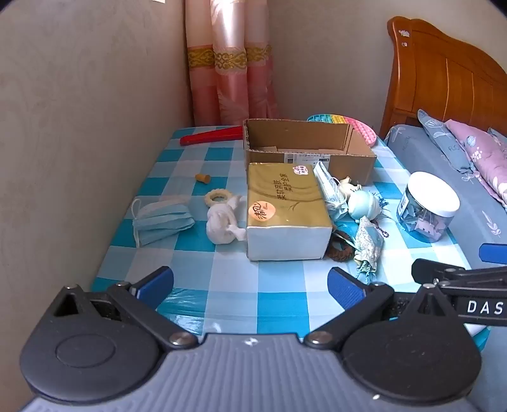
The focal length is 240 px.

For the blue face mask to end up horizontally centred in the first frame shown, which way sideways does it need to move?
Right
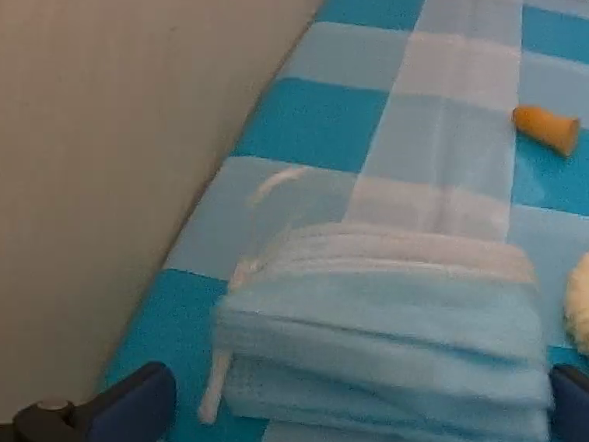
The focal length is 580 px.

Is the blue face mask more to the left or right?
Right
